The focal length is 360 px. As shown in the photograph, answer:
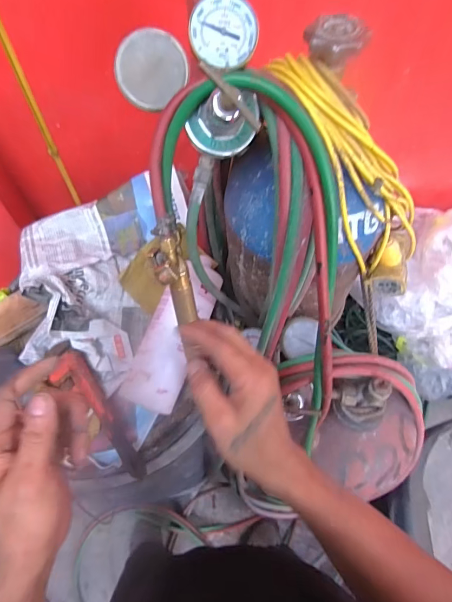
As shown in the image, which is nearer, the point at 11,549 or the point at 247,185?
the point at 11,549

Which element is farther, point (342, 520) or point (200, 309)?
point (200, 309)

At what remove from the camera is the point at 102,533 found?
1230 mm

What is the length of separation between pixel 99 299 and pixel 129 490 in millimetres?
973

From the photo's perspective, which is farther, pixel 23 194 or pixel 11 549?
pixel 23 194

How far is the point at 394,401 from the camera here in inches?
23.42

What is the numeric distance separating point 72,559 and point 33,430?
123.7 centimetres

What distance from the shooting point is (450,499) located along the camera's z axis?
1.30 meters

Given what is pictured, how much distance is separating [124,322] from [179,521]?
38.01 inches

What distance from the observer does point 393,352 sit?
128.8cm

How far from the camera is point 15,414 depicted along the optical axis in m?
0.28

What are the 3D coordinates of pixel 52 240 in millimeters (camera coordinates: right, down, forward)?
(-284, -100, 585)

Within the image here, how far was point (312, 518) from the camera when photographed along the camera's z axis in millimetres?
312

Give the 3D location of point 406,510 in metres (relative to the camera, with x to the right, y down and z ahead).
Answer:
(0.474, 0.548, 0.988)

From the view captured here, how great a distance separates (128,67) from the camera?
33.4 centimetres

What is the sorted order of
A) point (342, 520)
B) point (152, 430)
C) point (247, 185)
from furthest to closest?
point (152, 430) > point (247, 185) > point (342, 520)

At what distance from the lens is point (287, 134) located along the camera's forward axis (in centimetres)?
33.2

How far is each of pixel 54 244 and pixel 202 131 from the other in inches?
14.14

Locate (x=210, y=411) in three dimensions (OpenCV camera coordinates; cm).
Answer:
(-1.3, 9.1, 30.5)

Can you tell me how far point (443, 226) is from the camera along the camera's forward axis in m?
1.10

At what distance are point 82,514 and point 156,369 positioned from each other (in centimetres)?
104.3

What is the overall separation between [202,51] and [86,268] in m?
0.36

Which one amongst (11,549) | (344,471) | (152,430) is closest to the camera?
(11,549)
